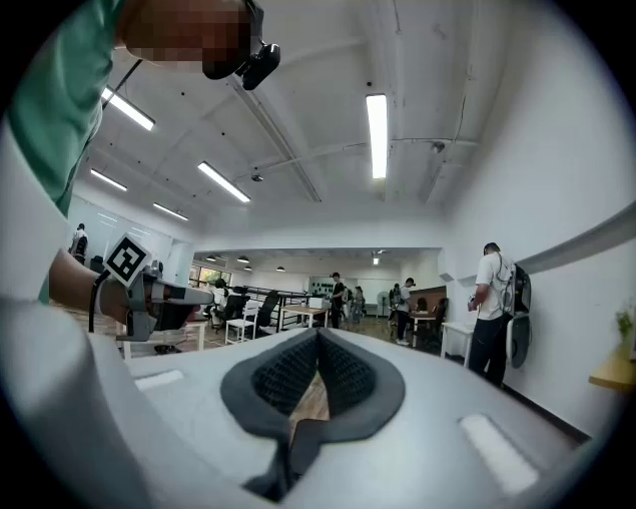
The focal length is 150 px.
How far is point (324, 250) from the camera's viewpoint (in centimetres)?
376.6

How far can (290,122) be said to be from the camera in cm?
193.0

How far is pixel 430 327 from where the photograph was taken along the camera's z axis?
2.873m

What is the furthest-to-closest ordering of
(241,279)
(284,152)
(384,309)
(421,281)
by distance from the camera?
(241,279)
(384,309)
(421,281)
(284,152)

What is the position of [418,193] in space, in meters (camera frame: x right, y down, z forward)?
(2.292, -1.389, 2.938)

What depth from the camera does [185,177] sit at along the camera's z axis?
326.7 cm

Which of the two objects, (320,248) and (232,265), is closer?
(320,248)

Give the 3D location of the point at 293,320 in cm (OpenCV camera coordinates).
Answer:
(-77.6, 211.9, 460.3)

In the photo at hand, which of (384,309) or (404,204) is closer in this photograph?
(404,204)

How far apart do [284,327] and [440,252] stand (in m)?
4.197

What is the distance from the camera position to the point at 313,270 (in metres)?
5.848

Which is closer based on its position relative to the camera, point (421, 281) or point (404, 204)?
point (404, 204)

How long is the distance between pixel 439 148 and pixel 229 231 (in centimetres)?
585.3

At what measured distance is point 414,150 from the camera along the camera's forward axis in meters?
1.910

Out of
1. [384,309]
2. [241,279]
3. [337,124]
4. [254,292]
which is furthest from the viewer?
[241,279]

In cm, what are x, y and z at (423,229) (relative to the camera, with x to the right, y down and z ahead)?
(230.6, -53.8, 288.9)

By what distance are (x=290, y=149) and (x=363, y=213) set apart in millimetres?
2126

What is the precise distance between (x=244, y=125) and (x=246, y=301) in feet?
11.548

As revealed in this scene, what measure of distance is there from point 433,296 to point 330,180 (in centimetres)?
434.0

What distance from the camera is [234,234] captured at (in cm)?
473.0

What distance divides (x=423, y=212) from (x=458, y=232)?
0.967 m

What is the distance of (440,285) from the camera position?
3.216 metres

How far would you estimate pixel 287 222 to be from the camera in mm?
4095
